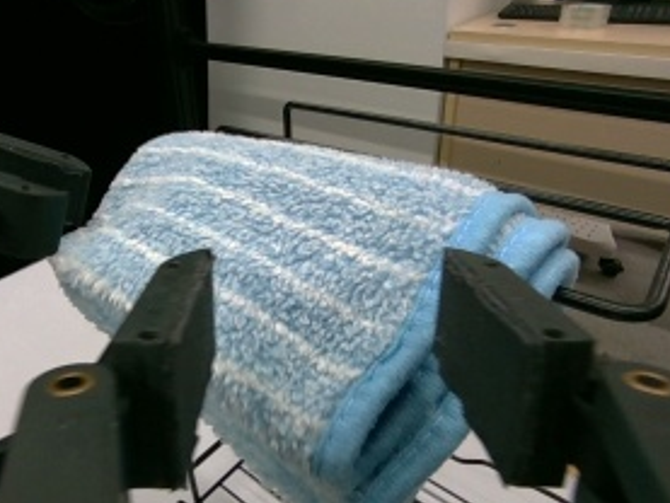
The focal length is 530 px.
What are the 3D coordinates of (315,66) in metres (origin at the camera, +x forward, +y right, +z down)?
(1.242, -0.048, -0.436)

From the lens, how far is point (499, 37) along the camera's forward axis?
128.3 cm

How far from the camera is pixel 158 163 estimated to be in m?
0.189

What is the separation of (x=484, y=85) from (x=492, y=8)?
2.091ft

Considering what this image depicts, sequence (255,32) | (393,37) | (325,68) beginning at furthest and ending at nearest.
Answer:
(255,32) > (393,37) > (325,68)

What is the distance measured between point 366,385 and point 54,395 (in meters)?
0.069

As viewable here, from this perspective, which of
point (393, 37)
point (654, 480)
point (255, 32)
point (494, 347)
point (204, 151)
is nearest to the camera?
point (654, 480)

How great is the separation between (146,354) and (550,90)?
1038mm

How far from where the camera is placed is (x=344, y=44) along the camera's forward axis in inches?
58.88

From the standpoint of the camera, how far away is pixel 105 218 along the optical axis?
181 millimetres

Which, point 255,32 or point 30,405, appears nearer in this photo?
point 30,405

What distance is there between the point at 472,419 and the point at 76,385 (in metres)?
0.060

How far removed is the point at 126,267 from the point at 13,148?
6.6 centimetres

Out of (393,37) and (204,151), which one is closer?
(204,151)

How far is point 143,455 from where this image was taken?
7.2 centimetres

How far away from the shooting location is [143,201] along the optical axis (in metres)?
0.174

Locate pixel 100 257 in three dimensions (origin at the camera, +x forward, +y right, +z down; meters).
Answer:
(0.163, -0.076, 0.002)

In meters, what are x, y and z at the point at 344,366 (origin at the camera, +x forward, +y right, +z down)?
(0.115, 0.002, 0.025)

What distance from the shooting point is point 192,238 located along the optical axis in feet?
0.494

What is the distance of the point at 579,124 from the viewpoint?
1.301 metres

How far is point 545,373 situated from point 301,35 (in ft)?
5.369

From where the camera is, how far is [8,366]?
473 mm

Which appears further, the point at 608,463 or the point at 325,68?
the point at 325,68
